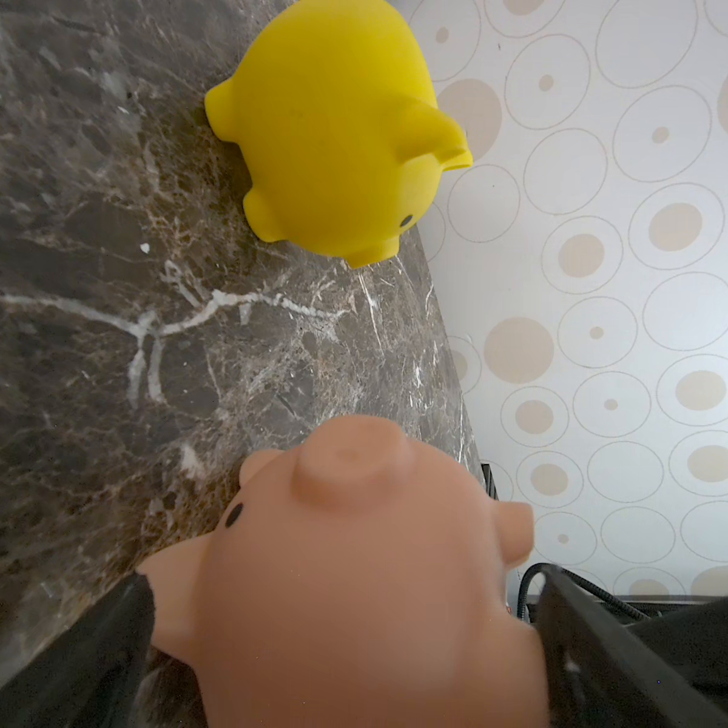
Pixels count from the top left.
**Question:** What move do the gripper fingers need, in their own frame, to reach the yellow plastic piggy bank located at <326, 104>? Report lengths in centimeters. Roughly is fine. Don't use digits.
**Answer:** one centimetre to the left, ten centimetres up, fourteen centimetres forward

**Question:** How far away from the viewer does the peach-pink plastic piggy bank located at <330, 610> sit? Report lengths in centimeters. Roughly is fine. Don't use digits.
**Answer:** nine centimetres

